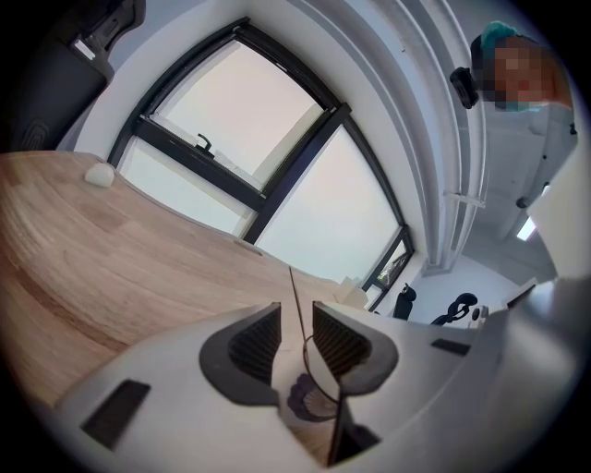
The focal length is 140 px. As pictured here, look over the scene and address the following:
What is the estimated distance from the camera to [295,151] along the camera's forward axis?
0.72 meters

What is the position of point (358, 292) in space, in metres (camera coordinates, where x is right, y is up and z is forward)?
(0.241, -0.220, 0.495)

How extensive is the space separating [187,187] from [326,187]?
0.86 m

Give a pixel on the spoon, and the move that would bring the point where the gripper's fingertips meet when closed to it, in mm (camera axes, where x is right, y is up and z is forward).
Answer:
(293, 285), offset (-20, -106, 327)

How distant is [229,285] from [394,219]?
1.86m

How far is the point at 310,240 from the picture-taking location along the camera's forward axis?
1.06 meters

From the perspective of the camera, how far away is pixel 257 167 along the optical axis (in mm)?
722

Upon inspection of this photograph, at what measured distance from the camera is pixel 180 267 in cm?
18.9

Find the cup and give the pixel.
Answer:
(314,396)

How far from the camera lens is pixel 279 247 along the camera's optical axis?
966 millimetres

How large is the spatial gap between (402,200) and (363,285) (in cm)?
107.8

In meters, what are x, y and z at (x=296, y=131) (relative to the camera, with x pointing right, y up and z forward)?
(0.001, 0.629, 0.724)

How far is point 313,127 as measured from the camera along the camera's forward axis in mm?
712

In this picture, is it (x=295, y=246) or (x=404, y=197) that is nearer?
(x=295, y=246)

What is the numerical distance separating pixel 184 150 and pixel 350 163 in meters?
1.07

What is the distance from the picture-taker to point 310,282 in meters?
0.57

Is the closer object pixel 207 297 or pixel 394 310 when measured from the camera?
pixel 207 297

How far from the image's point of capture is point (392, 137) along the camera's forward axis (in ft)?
2.29
